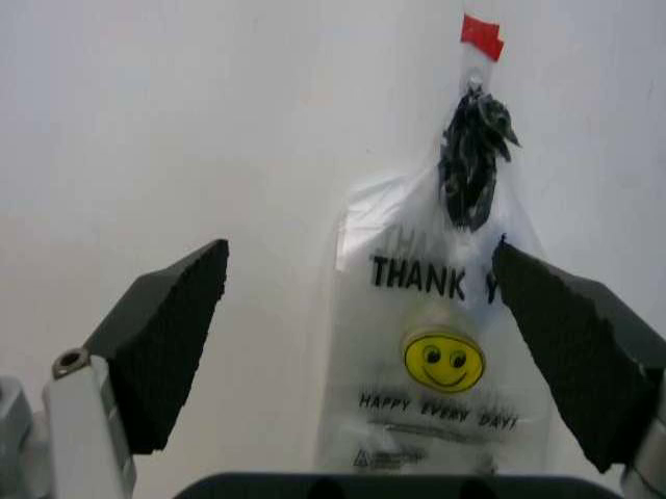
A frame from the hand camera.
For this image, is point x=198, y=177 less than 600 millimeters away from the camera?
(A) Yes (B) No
(A) Yes
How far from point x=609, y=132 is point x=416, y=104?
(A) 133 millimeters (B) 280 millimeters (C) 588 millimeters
(B) 280 millimeters
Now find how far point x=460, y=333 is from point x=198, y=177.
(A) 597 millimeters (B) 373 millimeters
(B) 373 millimeters
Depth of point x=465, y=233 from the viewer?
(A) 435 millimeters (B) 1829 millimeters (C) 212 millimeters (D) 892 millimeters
(A) 435 millimeters
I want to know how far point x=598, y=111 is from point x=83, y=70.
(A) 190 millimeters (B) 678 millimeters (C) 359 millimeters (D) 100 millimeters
(B) 678 millimeters
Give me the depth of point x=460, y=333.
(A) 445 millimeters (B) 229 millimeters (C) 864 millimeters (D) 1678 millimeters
(A) 445 millimeters
